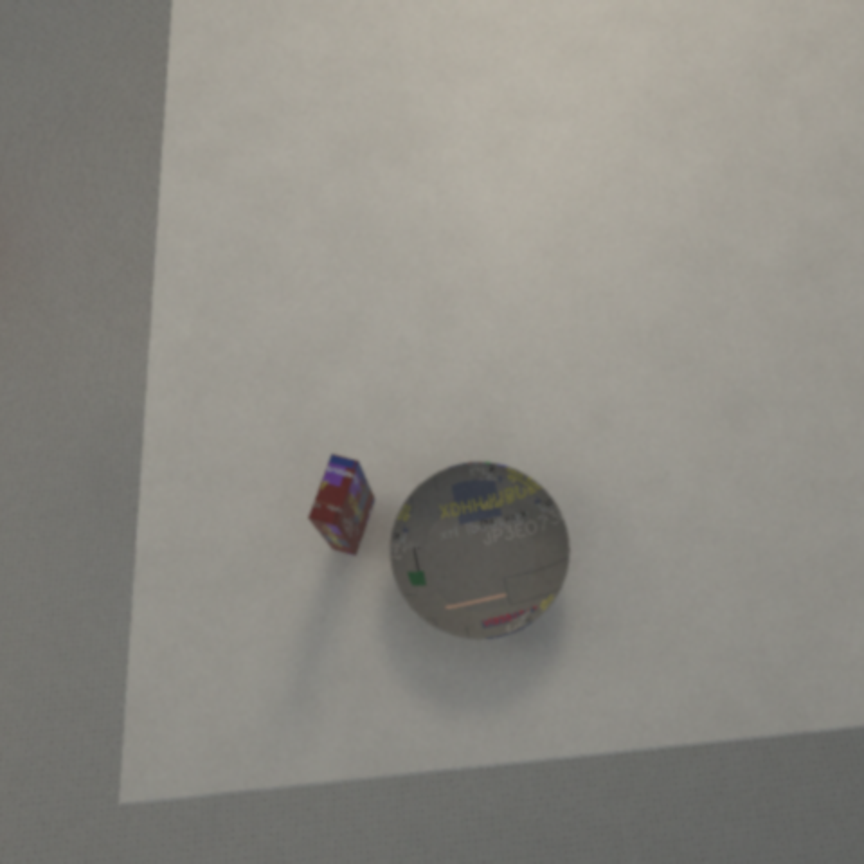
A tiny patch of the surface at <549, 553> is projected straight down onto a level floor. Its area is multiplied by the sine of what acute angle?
48°.
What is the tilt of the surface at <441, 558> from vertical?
90°.
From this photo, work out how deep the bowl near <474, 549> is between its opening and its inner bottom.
2.6 cm.
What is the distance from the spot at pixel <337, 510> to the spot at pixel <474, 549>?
12.7 cm.
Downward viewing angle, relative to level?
68°.
